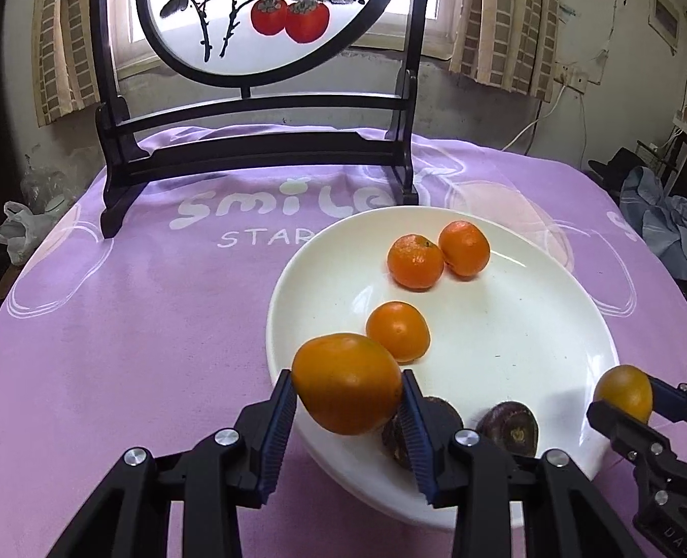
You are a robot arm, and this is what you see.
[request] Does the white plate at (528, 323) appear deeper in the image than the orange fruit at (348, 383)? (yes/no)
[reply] Yes.
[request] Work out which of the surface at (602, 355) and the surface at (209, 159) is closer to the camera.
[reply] The surface at (602, 355).
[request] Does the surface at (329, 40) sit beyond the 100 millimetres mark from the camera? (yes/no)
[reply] Yes.
